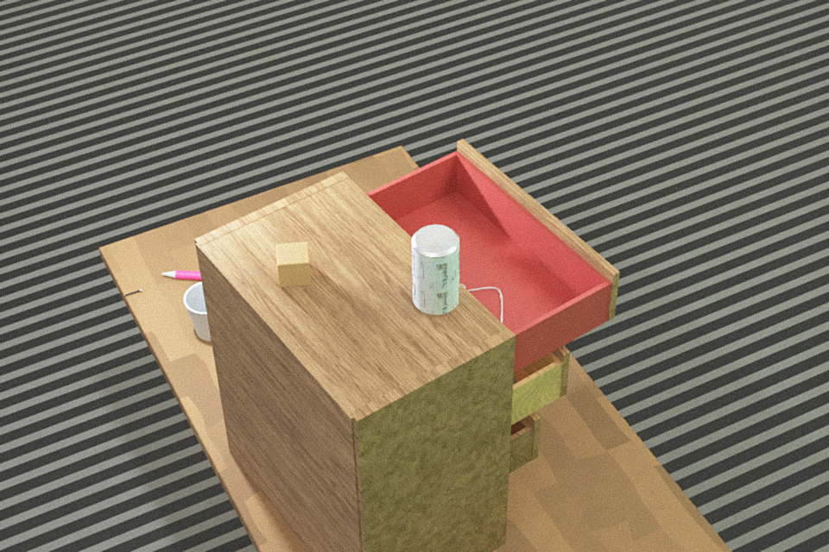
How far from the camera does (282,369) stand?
210.4 cm

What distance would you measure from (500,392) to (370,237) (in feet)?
1.010

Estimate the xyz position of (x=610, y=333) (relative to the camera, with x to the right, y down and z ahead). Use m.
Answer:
(0.497, 0.145, 3.695)

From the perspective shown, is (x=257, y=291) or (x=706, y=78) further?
(x=706, y=78)

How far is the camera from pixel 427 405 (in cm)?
202.3

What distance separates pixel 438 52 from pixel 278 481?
2454mm

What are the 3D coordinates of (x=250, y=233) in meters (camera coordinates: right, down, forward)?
(-0.248, -0.065, 2.215)

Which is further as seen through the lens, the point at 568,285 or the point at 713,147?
the point at 713,147

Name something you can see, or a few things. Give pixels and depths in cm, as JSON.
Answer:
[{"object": "can", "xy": [435, 269], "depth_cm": 201.5}]

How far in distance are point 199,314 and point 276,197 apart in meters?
0.441

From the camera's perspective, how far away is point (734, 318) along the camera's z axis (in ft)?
12.220

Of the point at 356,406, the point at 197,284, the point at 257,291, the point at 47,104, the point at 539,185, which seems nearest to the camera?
the point at 356,406

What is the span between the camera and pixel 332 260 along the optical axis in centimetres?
216.8

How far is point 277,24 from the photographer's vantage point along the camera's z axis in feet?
15.405

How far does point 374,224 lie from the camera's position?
7.297 feet

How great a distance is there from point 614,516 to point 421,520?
40.3 cm

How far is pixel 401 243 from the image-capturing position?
219.3cm

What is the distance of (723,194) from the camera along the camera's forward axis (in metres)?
4.069
